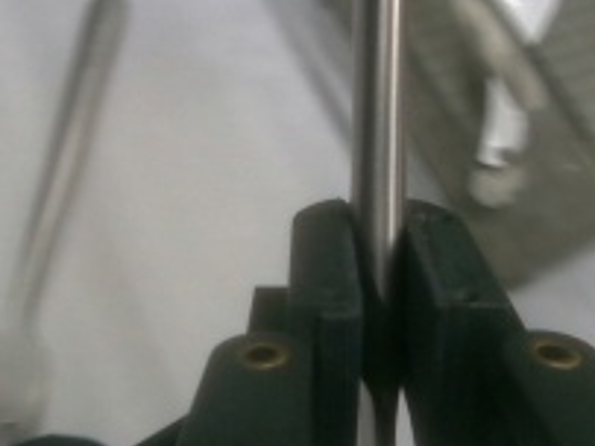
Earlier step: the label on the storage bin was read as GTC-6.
- What's the depth to the surface at (206, 174)?
- From where the picture was taken, the surface at (206, 174) is about 22.3 centimetres away.
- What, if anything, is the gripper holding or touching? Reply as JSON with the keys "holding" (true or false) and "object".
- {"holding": true, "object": "thin shiny metal rod or handle"}
- Is the surface at (444, 327) in front of the surface at (168, 180), as seen from the camera? (Y/N)
- Y.
- In this picture, how far from the camera is the thin metal utensil handle at (376, 33)?
- Along the camera's viewing axis, the thin metal utensil handle at (376, 33) is 8.3 centimetres out.
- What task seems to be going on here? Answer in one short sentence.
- The gripper seems to be picking up or moving a thin metal rod or utensil.
- Which is the more distant of the surface at (241, 362) and the surface at (101, 435)?
- For the surface at (241, 362) versus the surface at (101, 435), the deeper object is the surface at (101, 435).
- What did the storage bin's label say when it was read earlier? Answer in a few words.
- It said GTC-6.
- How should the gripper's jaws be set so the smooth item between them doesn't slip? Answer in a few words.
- Keep them firmly closed on it.
